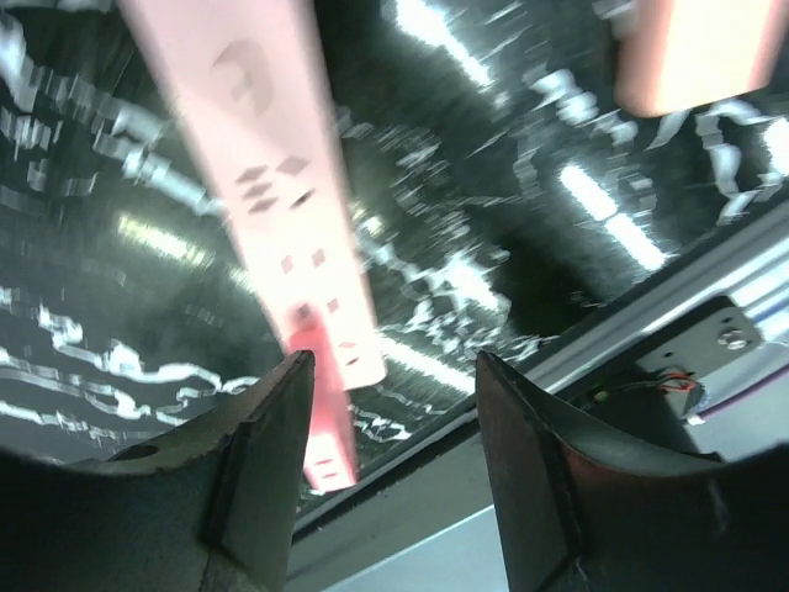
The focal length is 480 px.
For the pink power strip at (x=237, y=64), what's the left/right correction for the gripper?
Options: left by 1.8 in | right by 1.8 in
left by 1.8 in
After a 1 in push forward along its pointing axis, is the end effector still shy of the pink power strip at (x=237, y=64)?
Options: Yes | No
Yes
